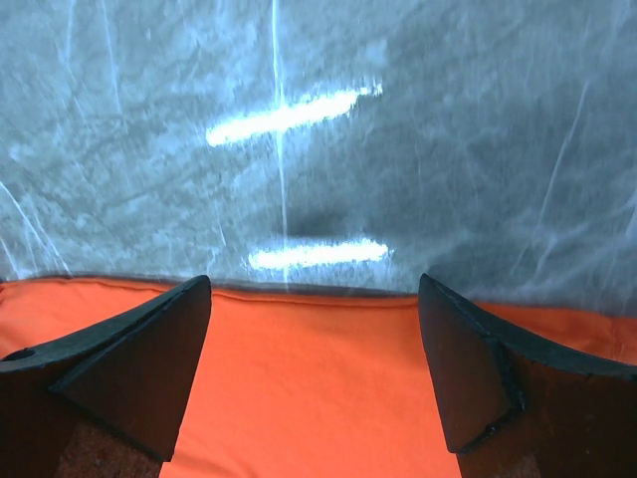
closer: the point at (312, 153) or the point at (281, 275) ... the point at (312, 153)
the point at (539, 25) ↔ the point at (312, 153) distance ... 80 mm
the point at (520, 413) range from camera ... 69 mm
the point at (386, 365)/the point at (539, 25) farther from lens ... the point at (386, 365)
camera depth of the point at (21, 133) ... 196 mm
the point at (520, 413) / the point at (553, 81) distance ... 92 mm
the point at (21, 133) → the point at (386, 365) length ... 213 mm
